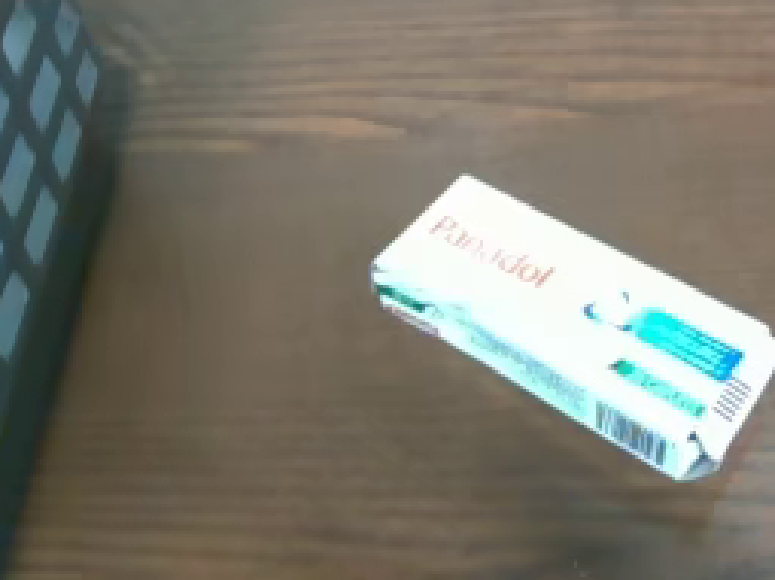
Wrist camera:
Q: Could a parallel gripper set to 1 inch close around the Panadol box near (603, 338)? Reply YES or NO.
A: NO
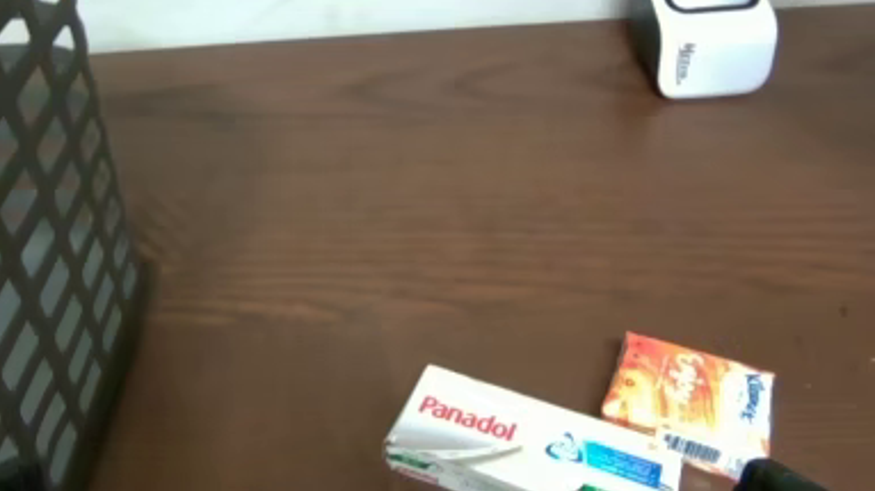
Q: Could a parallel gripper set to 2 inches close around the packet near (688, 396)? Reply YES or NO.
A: NO
